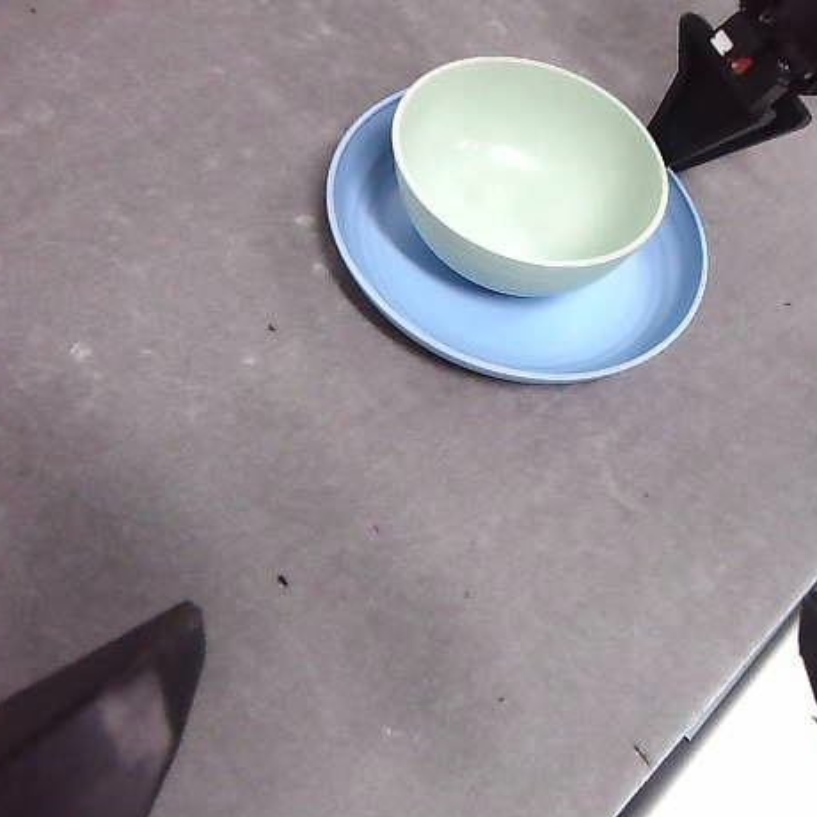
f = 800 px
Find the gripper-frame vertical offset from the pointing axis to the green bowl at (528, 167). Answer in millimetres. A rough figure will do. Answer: 49 mm up.
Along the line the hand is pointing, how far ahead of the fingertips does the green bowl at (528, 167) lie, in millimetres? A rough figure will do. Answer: 370 mm.
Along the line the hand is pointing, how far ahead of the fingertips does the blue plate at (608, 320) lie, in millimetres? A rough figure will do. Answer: 308 mm.
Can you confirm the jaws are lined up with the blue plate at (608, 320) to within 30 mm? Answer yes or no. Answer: No.
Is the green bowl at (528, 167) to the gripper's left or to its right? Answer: Right.
